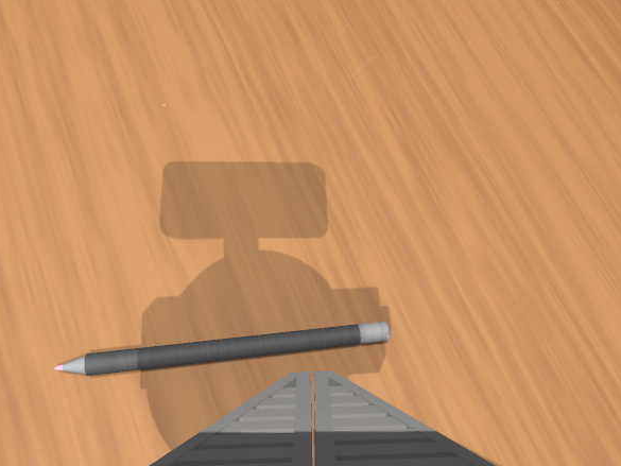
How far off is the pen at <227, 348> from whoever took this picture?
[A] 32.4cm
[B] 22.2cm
[B]
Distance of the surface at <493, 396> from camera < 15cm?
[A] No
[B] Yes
[A]
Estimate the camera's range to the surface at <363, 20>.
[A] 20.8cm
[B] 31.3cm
[B]
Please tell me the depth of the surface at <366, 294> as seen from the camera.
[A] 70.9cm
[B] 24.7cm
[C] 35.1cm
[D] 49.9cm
[B]
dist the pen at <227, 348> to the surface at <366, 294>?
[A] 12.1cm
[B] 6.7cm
[B]
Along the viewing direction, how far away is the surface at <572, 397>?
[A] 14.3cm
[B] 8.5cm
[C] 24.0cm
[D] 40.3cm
[C]
